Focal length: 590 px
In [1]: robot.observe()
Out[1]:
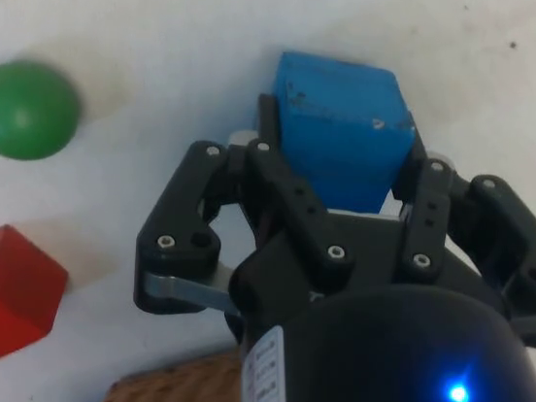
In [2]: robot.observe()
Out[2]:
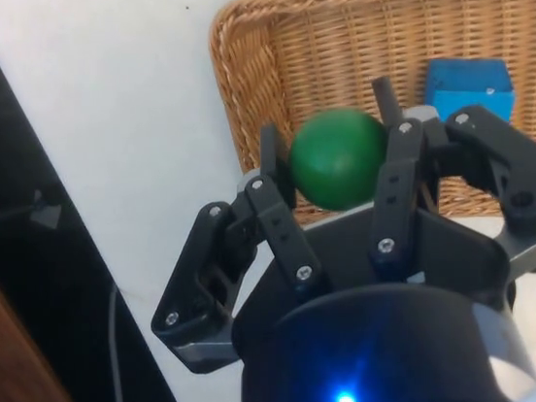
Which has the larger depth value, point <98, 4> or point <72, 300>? From the camera's viewpoint, the farther of point <98, 4> and point <72, 300> is point <72, 300>.
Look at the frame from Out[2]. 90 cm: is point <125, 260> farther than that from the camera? no
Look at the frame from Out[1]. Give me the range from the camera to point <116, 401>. The distance between the lens and point <116, 401> is 41.1 cm.
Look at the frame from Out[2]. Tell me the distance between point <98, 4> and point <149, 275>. The segment joining point <98, 4> and point <149, 275> has a length of 29.4 cm.
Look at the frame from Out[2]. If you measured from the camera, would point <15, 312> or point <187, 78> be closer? Between point <15, 312> and point <187, 78>, the one that comes first in depth is point <187, 78>.
